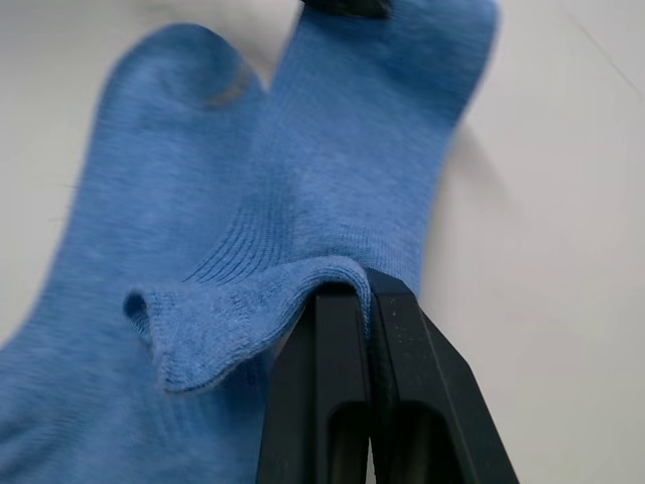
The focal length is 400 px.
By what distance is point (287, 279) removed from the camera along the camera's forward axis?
0.08m

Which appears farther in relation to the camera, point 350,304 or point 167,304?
point 167,304

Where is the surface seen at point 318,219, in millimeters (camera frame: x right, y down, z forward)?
(-1, -6, 112)

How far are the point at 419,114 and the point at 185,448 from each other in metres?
0.14

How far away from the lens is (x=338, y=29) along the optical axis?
0.521 feet

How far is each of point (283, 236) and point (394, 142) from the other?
2.31 inches

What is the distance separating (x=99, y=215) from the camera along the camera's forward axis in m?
0.15

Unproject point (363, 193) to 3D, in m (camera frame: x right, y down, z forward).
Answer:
(0.013, -0.015, 0.125)

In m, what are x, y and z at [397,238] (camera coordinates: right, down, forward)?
(0.022, -0.001, 0.117)

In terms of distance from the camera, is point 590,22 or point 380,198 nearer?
point 380,198

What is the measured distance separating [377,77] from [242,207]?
2.98 inches

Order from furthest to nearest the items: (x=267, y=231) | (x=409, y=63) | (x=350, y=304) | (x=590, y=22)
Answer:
1. (x=590, y=22)
2. (x=409, y=63)
3. (x=267, y=231)
4. (x=350, y=304)

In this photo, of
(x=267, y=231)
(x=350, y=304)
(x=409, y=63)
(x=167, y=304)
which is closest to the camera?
(x=350, y=304)

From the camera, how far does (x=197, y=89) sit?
181 mm

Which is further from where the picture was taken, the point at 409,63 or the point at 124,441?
the point at 409,63

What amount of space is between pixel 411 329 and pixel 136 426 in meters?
0.09

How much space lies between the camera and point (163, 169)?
0.529 feet

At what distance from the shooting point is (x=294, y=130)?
0.459 feet

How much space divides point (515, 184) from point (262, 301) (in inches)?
5.85

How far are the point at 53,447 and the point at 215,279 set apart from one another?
64mm

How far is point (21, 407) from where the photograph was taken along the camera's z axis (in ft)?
0.37

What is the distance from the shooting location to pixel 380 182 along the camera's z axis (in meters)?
0.13

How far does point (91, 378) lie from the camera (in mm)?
120
